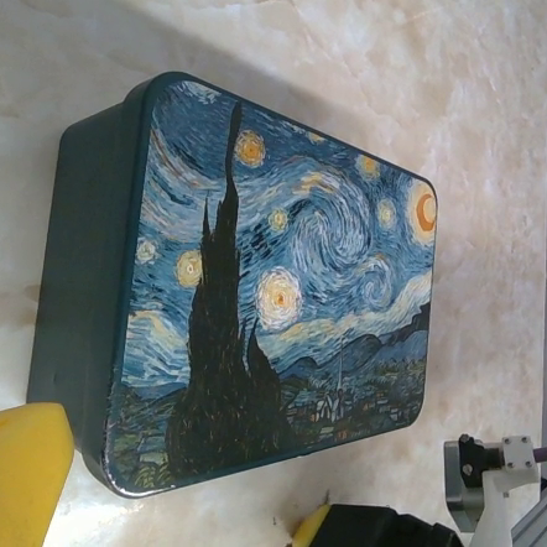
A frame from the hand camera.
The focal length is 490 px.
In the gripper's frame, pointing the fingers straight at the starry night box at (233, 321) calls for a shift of 3 cm to the left and 2 cm down.
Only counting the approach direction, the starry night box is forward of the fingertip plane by 7 cm.
